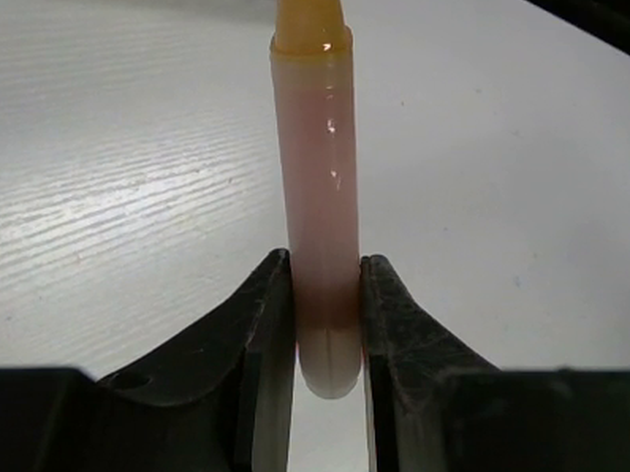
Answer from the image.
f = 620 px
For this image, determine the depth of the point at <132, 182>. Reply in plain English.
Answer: Estimated at 31.0 centimetres.
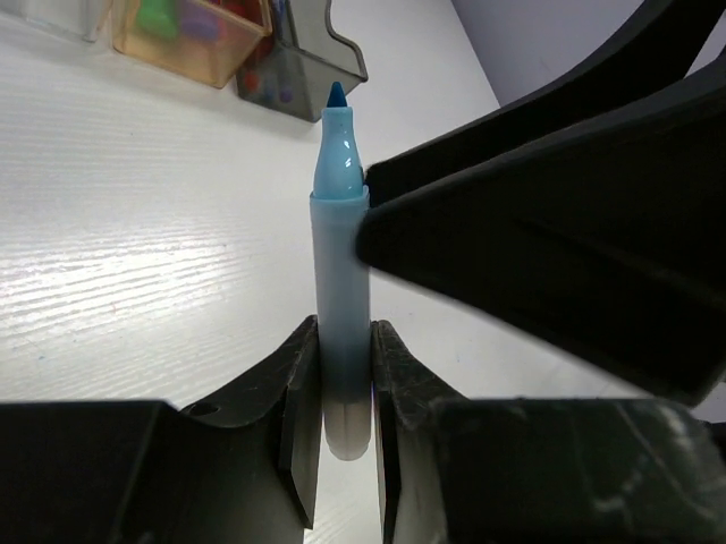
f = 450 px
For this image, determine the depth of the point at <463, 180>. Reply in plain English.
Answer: Estimated at 9.2 centimetres.
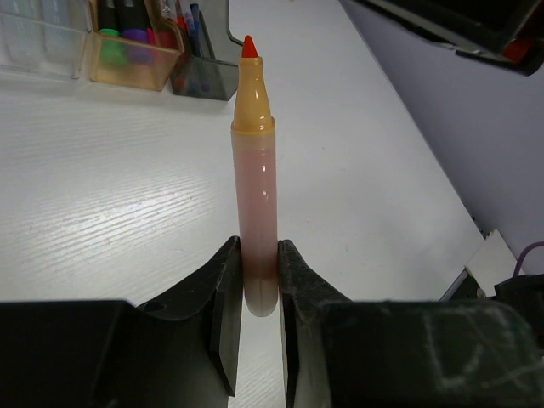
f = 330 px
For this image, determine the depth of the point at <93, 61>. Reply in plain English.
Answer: Estimated at 30.1 centimetres.
